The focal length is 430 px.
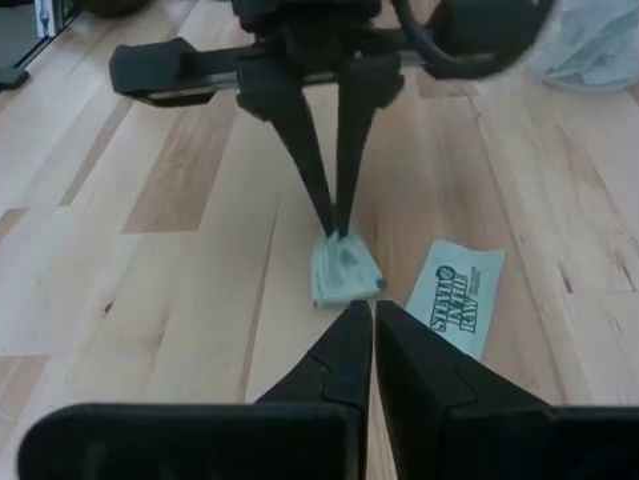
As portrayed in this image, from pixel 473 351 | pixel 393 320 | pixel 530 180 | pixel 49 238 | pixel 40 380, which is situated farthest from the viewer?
pixel 49 238

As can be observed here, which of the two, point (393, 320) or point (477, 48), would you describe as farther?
point (477, 48)

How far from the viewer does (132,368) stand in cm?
18.7

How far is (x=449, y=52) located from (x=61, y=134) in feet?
0.928

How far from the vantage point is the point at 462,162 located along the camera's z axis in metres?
0.247

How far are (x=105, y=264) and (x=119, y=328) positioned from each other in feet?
0.145

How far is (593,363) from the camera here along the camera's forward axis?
0.160 metres

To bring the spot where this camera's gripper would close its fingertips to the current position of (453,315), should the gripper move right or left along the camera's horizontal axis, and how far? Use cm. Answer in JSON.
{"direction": "right", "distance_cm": 4.2}

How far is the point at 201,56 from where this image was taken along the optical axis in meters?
0.203

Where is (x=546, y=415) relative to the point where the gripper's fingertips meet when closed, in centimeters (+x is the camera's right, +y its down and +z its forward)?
(0.5, -0.4, -7.2)

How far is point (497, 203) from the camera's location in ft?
0.725

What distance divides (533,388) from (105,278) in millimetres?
201

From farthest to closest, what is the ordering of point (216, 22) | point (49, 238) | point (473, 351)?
point (216, 22)
point (49, 238)
point (473, 351)

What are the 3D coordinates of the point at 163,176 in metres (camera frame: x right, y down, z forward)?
(-0.097, -0.039, 0.275)

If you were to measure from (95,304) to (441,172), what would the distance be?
191 millimetres

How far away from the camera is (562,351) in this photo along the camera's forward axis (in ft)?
0.541

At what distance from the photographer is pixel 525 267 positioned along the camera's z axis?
0.633ft

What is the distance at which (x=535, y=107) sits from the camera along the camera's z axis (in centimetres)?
27.2

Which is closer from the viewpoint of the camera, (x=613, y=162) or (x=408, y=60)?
(x=408, y=60)

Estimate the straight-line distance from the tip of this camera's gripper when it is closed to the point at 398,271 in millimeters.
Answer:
96

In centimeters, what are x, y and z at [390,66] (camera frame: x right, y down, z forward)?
(3.3, -7.9, 20.0)

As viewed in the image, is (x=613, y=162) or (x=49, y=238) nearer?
(x=613, y=162)

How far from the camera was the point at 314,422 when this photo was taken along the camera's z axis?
0.121 ft

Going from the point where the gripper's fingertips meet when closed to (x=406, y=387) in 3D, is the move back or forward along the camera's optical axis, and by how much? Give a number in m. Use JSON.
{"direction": "back", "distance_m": 0.032}

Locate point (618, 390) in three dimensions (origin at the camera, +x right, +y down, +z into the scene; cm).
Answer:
(10.7, 5.4, 15.3)

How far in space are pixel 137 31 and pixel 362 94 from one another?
1.145 ft

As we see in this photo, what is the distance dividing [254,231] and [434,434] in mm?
179
